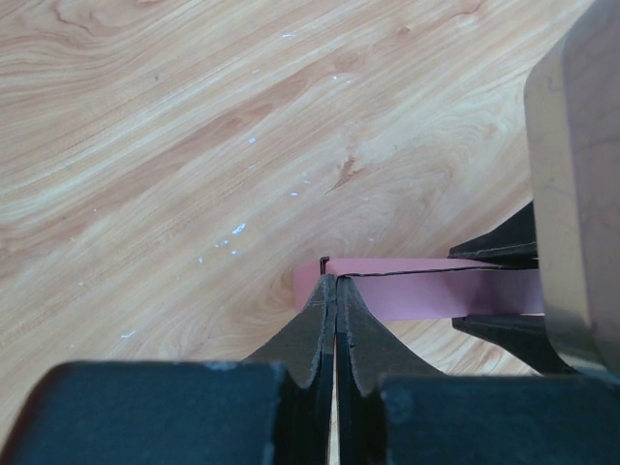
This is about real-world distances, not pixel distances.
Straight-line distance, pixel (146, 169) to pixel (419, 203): 16.2 centimetres.
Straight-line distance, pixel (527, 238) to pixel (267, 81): 18.4 centimetres.
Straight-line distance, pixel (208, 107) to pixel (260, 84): 3.4 centimetres.
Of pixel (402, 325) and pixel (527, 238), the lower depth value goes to pixel (527, 238).
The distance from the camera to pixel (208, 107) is 25.0 centimetres.
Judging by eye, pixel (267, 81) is 26.0 centimetres from the camera.
